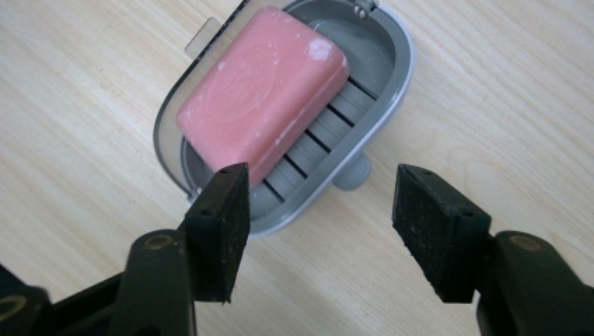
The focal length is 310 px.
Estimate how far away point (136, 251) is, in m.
0.064
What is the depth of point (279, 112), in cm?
15.5
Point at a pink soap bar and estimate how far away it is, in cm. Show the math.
Pixel: (278, 76)
Edges: (205, 161), (314, 31)
Apparent size = sqrt((314 - 205)^2 + (161 - 31)^2) = 170 px
True size ≈ 8.8 cm
Distance from the camera = focal length * true size / apparent size = 310 * 8.8 / 170 = 16.0 cm
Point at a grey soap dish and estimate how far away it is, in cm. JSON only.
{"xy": [341, 168], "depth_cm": 15.5}
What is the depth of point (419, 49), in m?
0.184
